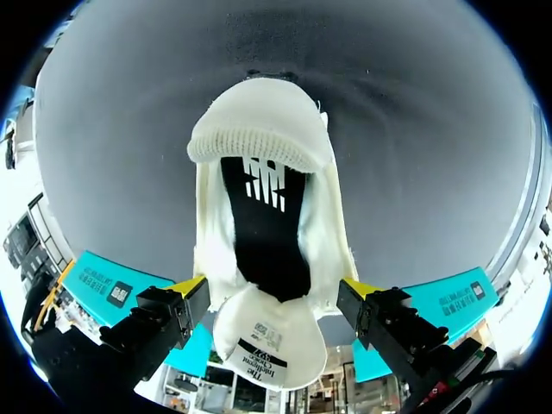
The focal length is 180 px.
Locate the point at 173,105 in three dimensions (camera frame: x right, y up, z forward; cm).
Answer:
(-9.9, 10.4, 13.7)

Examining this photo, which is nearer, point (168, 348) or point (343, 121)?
point (168, 348)

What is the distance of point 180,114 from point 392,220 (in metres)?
0.26

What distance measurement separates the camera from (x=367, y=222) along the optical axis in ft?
0.63

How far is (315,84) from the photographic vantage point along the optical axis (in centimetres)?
12.5

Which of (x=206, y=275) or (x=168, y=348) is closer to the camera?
(x=168, y=348)

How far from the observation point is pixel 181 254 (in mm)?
238

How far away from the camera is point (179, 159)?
0.548 ft

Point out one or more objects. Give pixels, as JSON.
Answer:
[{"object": "white shoe", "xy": [259, 147]}, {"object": "white tongue", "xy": [267, 341]}]

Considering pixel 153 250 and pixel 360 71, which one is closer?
pixel 360 71

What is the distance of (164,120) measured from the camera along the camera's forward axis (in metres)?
0.14

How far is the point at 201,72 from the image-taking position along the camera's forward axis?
12.1 centimetres

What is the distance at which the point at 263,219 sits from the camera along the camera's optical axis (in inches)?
5.95

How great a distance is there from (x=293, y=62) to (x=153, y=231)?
269 mm

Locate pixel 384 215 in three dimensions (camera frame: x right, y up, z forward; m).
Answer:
(0.127, -0.004, 0.185)

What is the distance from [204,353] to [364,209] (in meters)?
0.51

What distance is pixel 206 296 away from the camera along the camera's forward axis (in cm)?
10.0

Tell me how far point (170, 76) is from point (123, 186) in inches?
6.27
